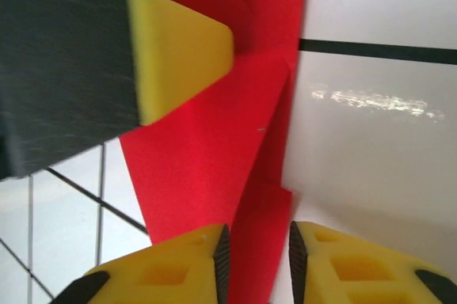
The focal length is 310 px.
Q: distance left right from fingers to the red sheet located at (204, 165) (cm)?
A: Roughly 2.3 cm left for the red sheet located at (204, 165).
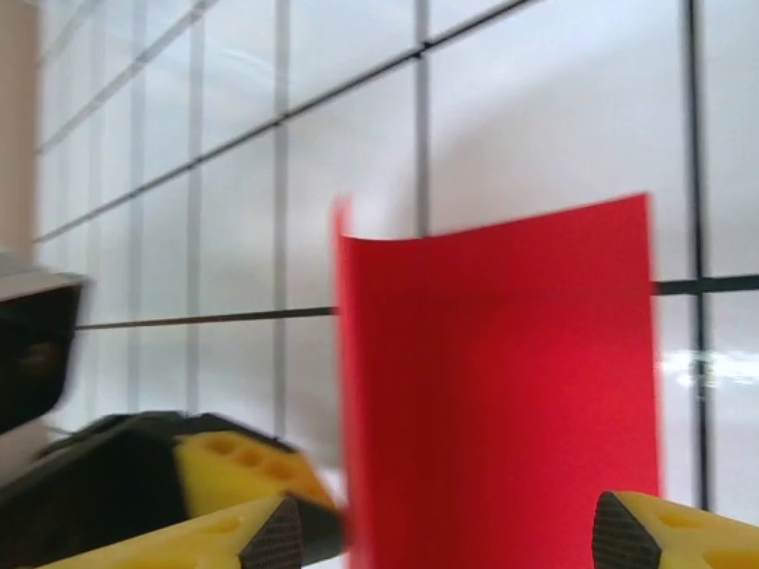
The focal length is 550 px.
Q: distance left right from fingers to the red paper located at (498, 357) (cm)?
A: Roughly 1.9 cm right for the red paper located at (498, 357).
